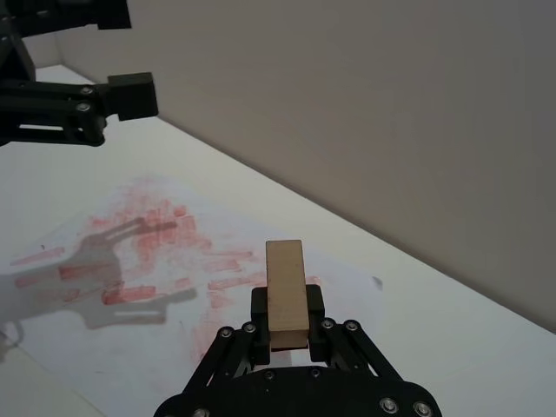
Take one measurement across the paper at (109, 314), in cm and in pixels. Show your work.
True size ≈ 19.9 cm
Opposite edges: (63, 381), (195, 194)
Size in pixels = √((195 - 63)² + (381 - 194)²) = 229 px
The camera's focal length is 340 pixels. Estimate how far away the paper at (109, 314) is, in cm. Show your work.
Distance = focal length · true size / size in pixels = 340 · 19.9 / 229 = 29.5 cm
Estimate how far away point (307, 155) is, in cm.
37.9
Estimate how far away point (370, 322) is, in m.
0.283
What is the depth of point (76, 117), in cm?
14.1
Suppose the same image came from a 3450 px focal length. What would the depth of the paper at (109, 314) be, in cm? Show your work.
Distance = focal length · true size / size in pixels = 3450 · 19.9 / 229 = 299.8 cm
